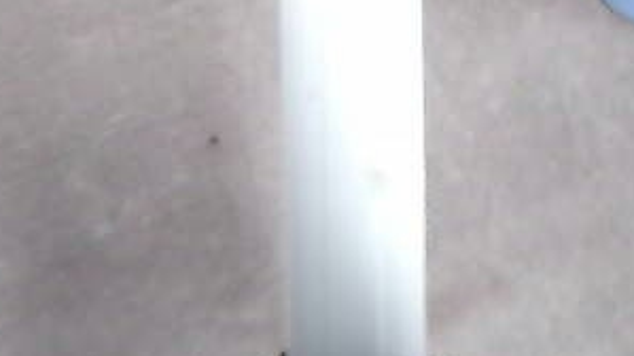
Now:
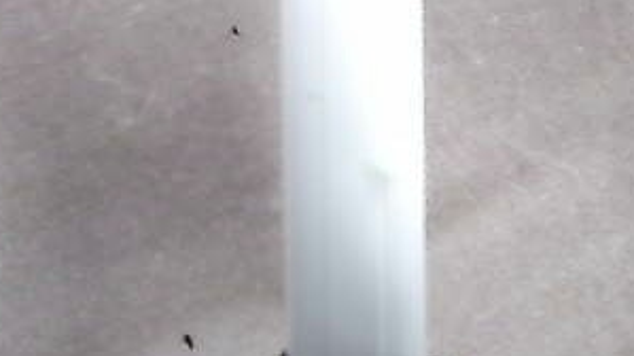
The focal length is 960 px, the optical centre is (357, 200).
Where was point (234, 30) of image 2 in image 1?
[214, 140]
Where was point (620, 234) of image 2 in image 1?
[592, 351]
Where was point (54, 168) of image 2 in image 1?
[27, 277]
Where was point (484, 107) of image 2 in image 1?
[459, 220]
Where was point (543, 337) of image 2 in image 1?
out of view
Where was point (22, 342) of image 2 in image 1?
out of view
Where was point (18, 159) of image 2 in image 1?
out of view
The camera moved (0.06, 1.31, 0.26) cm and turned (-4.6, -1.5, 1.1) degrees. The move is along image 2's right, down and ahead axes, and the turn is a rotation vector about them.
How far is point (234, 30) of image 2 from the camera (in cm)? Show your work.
Match in image 1: (214, 140)
Lens distortion: small
With the camera's turn undone = (214, 140) rotated by (4.6, 1.5, -1.1) degrees = (237, 65)
Shift in y = 65 - 30 = 35 px
Pixels from centre = 65 - 200 = -135 px
Depth = (focal length * move down - pixels from centre * move ahead) / shift = (960 * 1.31 - (-135) * 0.26) / 35 = (1257.6 - (-35.1)) / 35 = 1292.7 / 35 = 36.9 cm
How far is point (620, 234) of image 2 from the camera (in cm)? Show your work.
Match in image 1: (592, 351)
Lens distortion: small
With the camera's turn undone = (592, 351) rotated by (4.6, 1.5, -1.1) degrees = (619, 269)
Shift in y = 269 - 234 = 35 px
Pixels from centre = 269 - 200 = 69 px
Depth = (focal length * move down - pixels from centre * move ahead) / shift = (960 * 1.31 - 69 * 0.26) / 35 = (1257.6 - 17.94) / 35 = 1239.66 / 35 = 35.4 cm
